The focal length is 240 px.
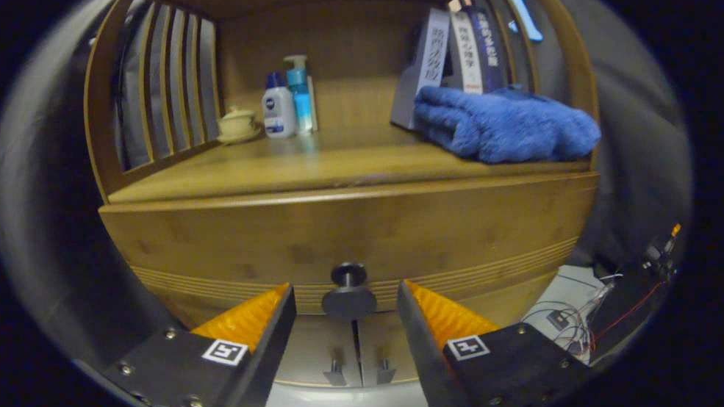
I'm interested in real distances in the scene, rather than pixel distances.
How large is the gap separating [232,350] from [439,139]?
24.4cm

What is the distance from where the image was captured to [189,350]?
0.167 feet

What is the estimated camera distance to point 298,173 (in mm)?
175

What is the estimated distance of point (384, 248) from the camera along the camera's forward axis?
0.555 feet

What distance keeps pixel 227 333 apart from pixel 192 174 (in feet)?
0.671

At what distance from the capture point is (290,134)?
0.390m

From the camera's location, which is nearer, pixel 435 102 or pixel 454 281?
pixel 454 281

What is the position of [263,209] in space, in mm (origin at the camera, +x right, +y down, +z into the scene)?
(-65, 4, 149)

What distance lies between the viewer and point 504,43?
235mm

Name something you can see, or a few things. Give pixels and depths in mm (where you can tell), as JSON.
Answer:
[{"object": "countertop", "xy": [312, 170], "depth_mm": 181}, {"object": "small lidded cup", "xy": [237, 122], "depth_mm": 365}, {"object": "folded blue towel", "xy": [506, 122], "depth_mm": 147}, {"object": "dark round knob", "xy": [349, 300]}]

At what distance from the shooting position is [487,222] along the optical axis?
16.9 cm

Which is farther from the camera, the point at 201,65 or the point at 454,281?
the point at 201,65

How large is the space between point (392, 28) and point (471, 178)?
17.92 inches

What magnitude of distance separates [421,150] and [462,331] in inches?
7.32

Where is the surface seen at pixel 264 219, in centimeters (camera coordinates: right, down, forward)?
(-6.5, 1.3, 15.2)

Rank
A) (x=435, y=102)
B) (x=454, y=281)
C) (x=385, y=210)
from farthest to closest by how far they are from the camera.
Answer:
(x=435, y=102) → (x=454, y=281) → (x=385, y=210)

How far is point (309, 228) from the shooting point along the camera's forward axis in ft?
0.517

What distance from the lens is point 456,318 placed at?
0.096 meters
